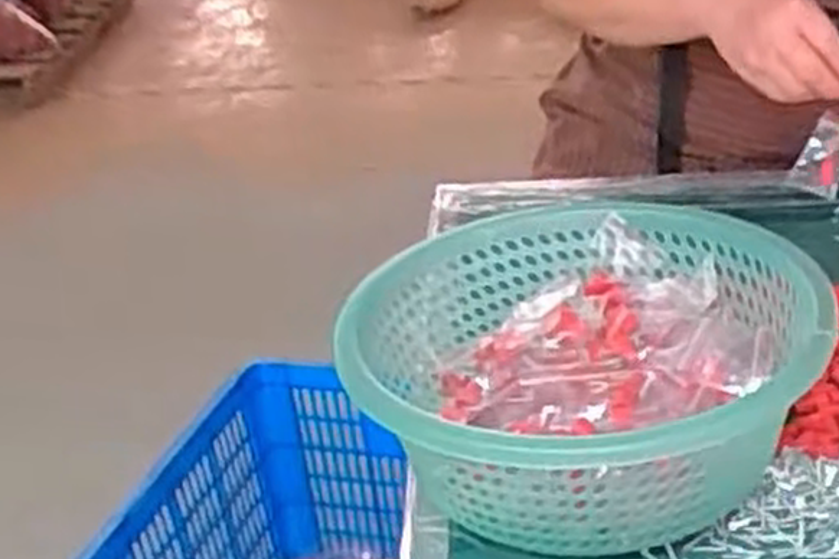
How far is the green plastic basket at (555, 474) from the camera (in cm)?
66.5
